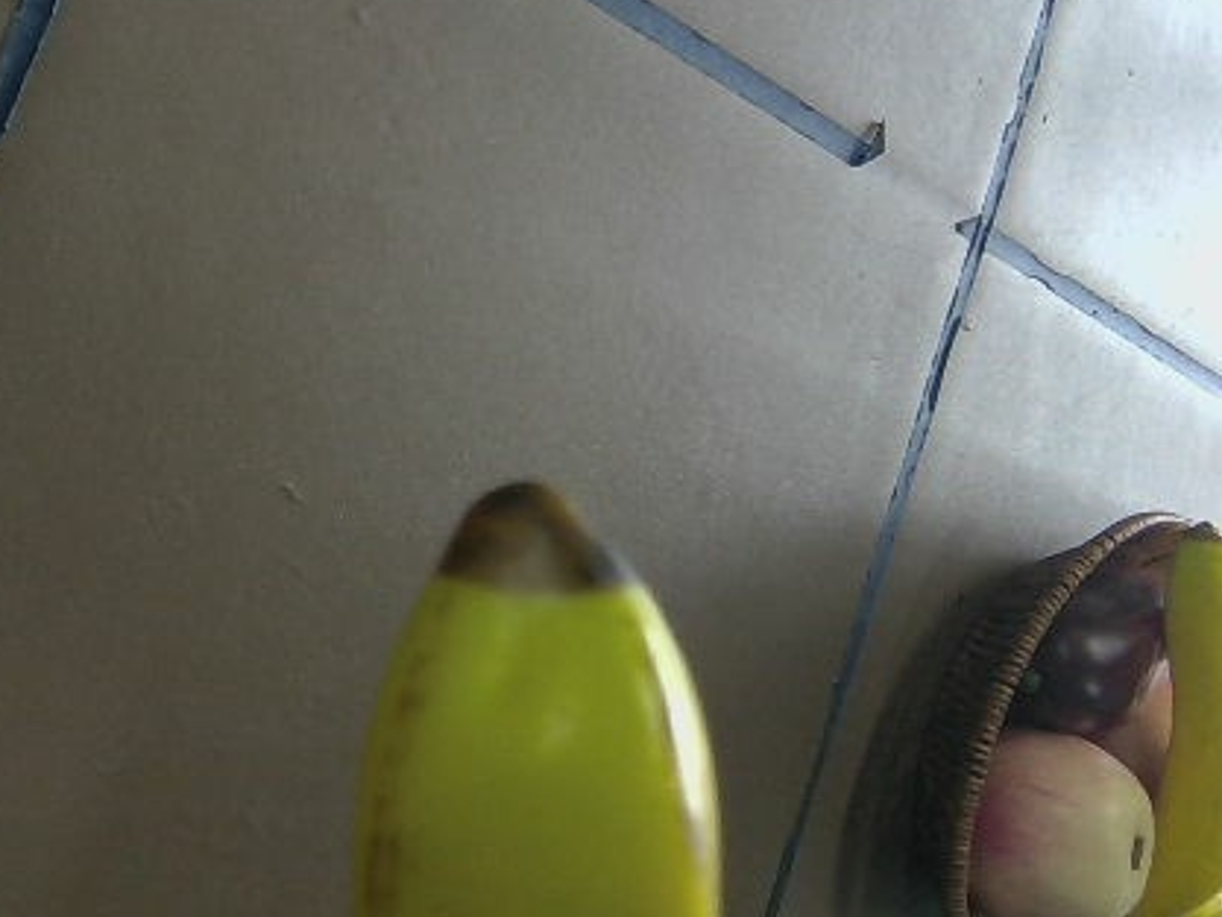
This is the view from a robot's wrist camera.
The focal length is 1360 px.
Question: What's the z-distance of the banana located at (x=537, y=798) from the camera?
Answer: 128 mm

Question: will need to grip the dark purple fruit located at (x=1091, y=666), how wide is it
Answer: 46 mm

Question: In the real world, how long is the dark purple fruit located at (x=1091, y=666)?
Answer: 80 mm

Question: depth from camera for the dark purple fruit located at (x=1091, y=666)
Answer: 554 mm

